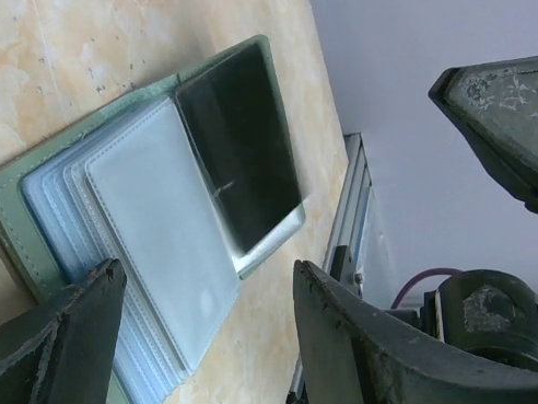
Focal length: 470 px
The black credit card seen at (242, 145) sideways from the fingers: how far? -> 1.7cm right
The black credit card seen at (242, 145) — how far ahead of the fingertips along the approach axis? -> About 7.8cm
